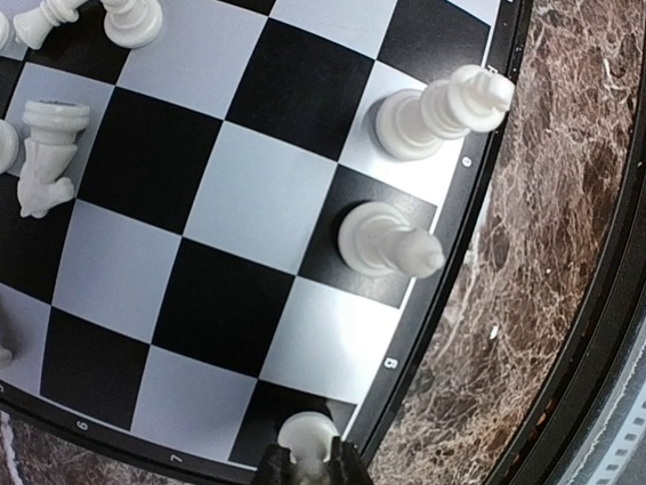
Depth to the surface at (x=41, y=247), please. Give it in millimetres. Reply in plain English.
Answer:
It's roughly 88 mm from the lens.
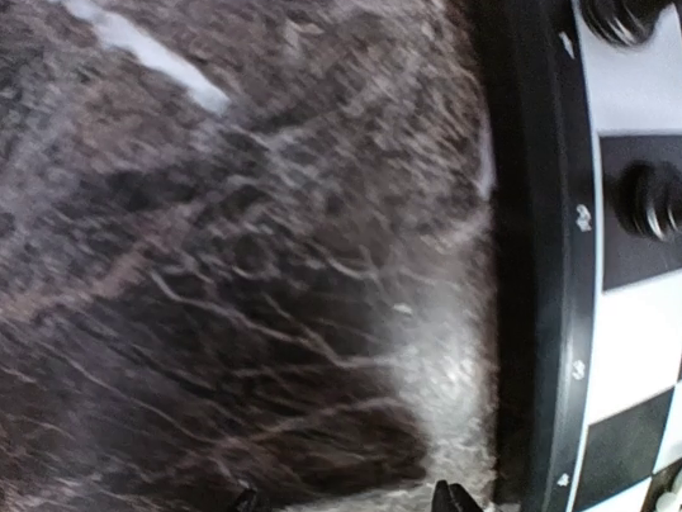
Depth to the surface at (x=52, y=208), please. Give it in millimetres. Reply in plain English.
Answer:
It's roughly 72 mm from the lens.
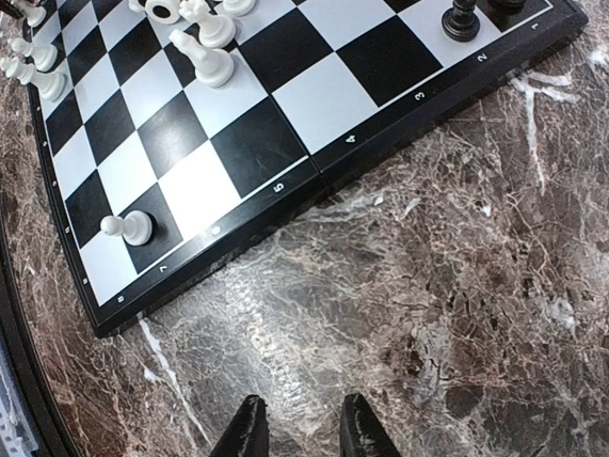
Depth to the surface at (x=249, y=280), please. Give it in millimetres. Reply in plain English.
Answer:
It's roughly 160 mm from the lens.
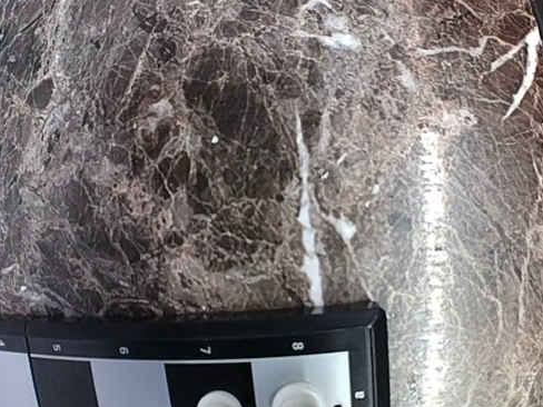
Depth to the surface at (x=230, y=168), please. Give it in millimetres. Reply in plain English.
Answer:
It's roughly 145 mm from the lens.
